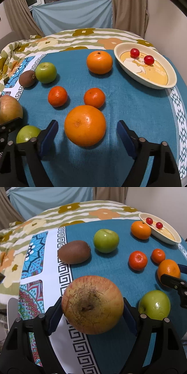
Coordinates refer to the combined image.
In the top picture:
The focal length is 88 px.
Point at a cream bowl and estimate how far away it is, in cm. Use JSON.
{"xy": [146, 73], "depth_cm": 18.7}
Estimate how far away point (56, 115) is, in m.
0.156
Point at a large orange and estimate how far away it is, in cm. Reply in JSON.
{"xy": [85, 125], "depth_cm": 9.9}
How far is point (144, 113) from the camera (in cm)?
14.1
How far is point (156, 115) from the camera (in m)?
0.133
